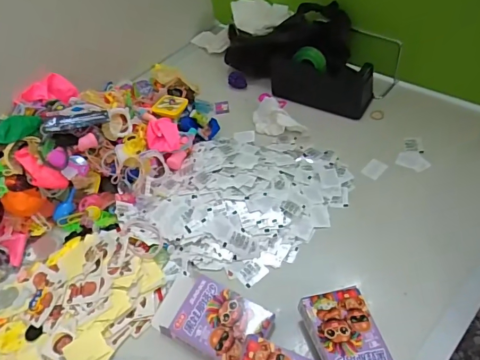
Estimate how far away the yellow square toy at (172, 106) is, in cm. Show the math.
Endpoints: (154, 103), (185, 109)
Physical span ~ 4.8 cm
Apparent span = sqrt((185 - 154)**2 + (109 - 103)**2) = 32 px
Focal length ~ 410 px
Distance from the camera = focal length * physical span / apparent span = 410 * 4.8 / 32 = 61.5 cm
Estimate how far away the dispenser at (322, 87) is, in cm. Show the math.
Endpoints: (271, 87), (373, 91)
Physical span ~ 15.1 cm
Apparent span = sqrt((373 - 271)**2 + (91 - 87)**2) = 102 px
Distance from the camera = focal length * physical span / apparent span = 410 * 15.1 / 102 = 60.7 cm
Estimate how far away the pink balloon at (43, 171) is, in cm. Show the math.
Endpoints: (15, 152), (65, 188)
Physical span ~ 7.7 cm
Apparent span = sqrt((65 - 15)**2 + (188 - 152)**2) = 62 px
Distance from the camera = focal length * physical span / apparent span = 410 * 7.7 / 62 = 50.9 cm
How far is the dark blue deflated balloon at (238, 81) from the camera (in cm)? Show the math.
Endpoints: (227, 80), (246, 80)
Physical span ~ 3.2 cm
Apparent span = 246 - 227 = 19 px
Distance from the camera = focal length * physical span / apparent span = 410 * 3.2 / 19 = 69.1 cm
